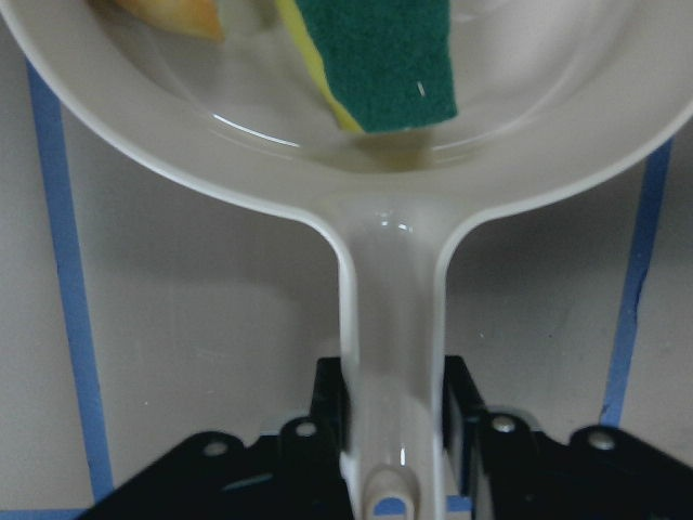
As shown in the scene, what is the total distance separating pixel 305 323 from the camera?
0.710 ft

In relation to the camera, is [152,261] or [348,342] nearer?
[348,342]

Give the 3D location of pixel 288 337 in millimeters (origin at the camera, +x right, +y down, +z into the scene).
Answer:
(-29, 34, 218)

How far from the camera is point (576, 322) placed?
0.740 feet

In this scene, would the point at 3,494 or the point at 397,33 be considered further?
the point at 3,494

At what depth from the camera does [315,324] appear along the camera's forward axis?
217mm

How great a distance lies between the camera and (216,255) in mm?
206

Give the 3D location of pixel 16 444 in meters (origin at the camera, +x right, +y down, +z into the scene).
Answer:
(-0.150, 0.082, 0.223)

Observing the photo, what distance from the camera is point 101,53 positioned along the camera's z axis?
152 mm

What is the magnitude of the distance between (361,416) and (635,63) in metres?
0.149

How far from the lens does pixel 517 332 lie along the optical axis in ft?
0.737

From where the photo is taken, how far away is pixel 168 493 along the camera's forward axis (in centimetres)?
8.8

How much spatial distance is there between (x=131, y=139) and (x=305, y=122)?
0.225 feet

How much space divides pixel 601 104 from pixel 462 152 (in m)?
0.049

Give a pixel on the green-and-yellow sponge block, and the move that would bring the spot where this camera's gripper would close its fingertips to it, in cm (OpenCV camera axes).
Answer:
(378, 54), offset (-0.4, -10.6, 0.9)

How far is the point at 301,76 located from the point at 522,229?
0.354 feet

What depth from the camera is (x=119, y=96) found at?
0.486 feet
